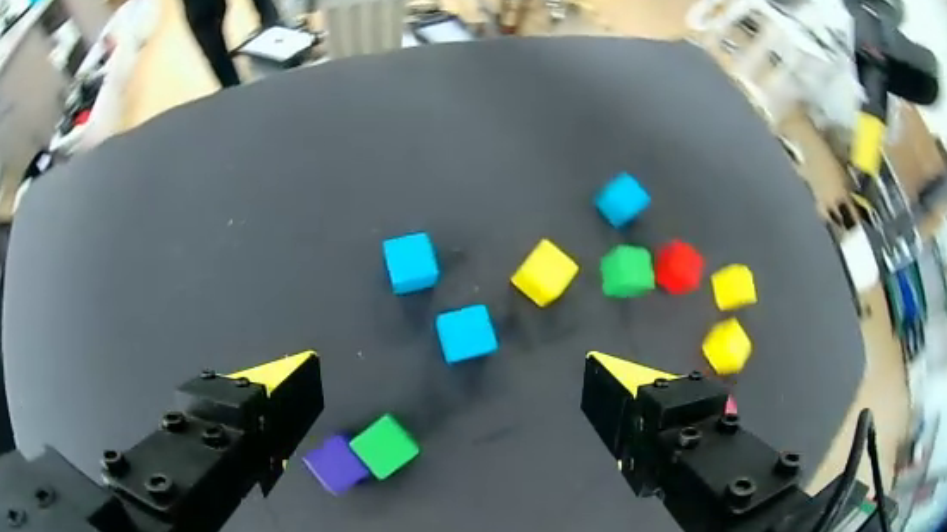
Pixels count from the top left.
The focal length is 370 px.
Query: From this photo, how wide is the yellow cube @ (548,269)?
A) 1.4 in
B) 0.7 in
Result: A
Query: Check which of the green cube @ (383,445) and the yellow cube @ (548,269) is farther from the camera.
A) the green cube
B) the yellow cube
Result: B
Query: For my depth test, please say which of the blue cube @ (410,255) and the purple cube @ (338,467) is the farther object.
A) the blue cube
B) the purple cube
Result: A
